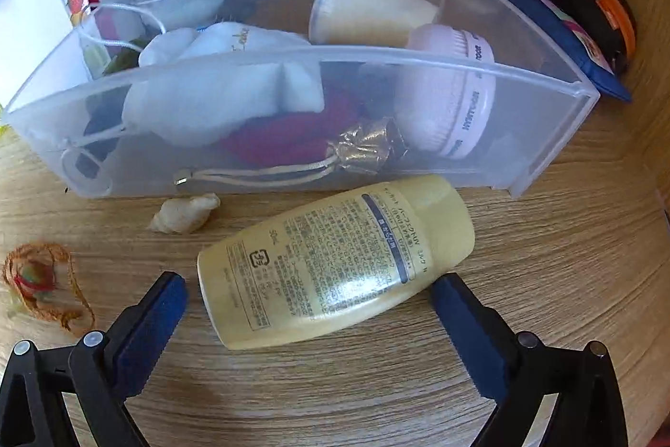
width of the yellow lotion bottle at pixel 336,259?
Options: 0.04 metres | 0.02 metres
0.04 metres
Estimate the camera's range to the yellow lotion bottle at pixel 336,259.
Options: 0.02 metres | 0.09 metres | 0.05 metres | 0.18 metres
0.09 metres
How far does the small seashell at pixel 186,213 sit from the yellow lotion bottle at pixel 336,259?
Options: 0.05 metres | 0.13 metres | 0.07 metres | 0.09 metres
0.07 metres
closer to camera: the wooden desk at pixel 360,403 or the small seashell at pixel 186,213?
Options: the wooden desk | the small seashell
the wooden desk
